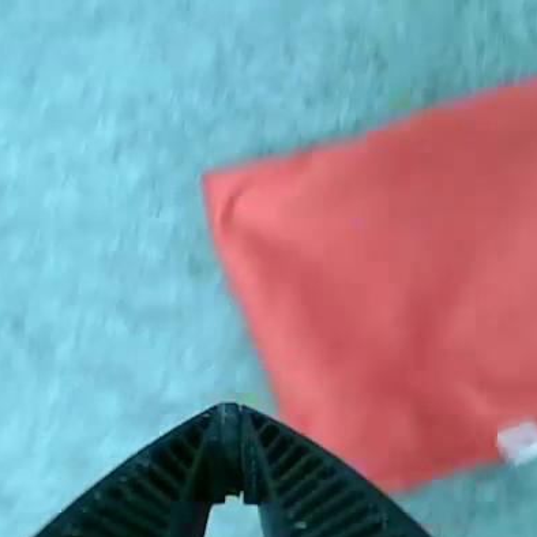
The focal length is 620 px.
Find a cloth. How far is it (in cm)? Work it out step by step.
Pixel: (447, 273)
Endpoints: (421, 113), (516, 426)
Size in the image = √((516 - 421)² + (426 - 113)²) = 327 px
Real size ≈ 13.7 cm
Depth = focal length · real size / size in the image = 620 · 13.7 / 327 = 26.0 cm
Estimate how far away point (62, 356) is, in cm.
26.3
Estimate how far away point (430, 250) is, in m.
0.259
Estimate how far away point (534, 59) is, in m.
0.253
